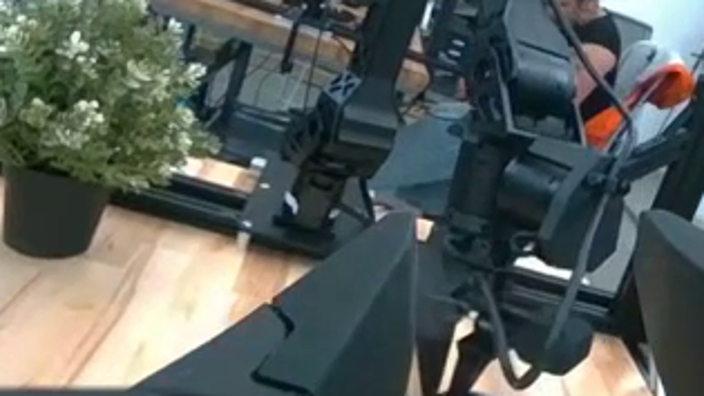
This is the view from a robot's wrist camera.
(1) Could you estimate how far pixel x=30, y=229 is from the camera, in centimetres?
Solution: Looks like 61.6 cm.
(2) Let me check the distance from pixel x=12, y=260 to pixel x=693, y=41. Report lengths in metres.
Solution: 3.524 m or so.
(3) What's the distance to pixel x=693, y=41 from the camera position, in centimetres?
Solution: It's roughly 340.8 cm from the lens.
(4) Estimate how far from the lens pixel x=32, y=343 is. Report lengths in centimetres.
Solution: Estimated at 53.5 cm.
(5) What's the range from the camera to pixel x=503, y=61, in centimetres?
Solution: Roughly 45.3 cm from the viewpoint.
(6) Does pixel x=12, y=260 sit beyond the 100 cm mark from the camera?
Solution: no
